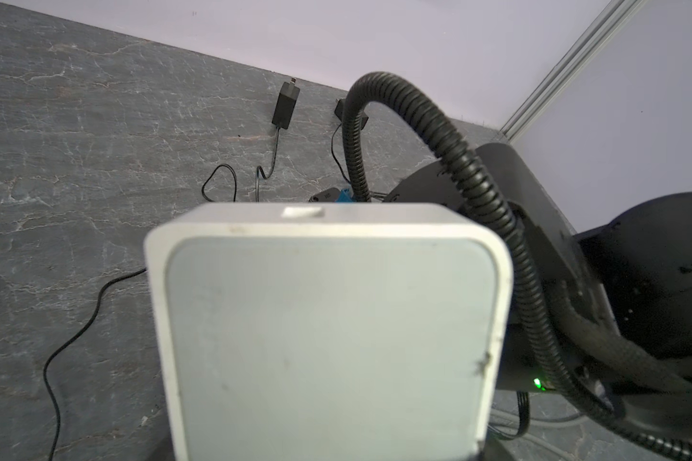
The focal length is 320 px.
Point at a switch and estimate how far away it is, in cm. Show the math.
Pixel: (327, 353)
Edges: (162, 370), (497, 370)
Apparent span = 497 − 162 = 335 px
Real span ≈ 6.6 cm
Depth = focal length × real span ÷ apparent span = 320 × 6.6 ÷ 335 = 6.3 cm
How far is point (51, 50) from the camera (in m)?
0.411
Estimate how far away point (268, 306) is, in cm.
6.1
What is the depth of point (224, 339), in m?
0.062
